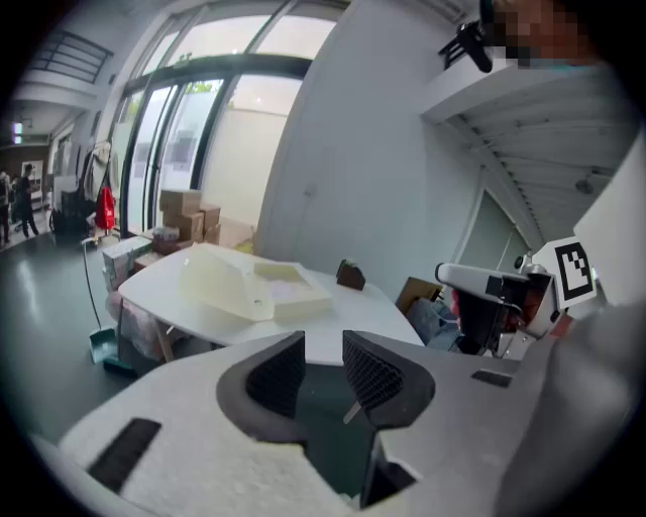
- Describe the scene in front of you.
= You are in a bright indoor space with pale walls and tall windows, and a pair of dark gripper jaws is close to the camera. Ahead is a white table holding an open, pale container and a small dark object. Brown boxes are stacked near the windows, another device with a black-and-white square marker is on the right, and people stand in the distance on the left.
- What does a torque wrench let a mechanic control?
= It lets a mechanic control how tightly a bolt or nut is turned.
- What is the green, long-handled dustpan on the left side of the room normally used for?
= It is used for collecting dirt and litter swept up from the floor.
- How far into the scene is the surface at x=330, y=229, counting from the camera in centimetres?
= 136.7
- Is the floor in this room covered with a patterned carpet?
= No, the floor is smooth, dark and slightly shiny.
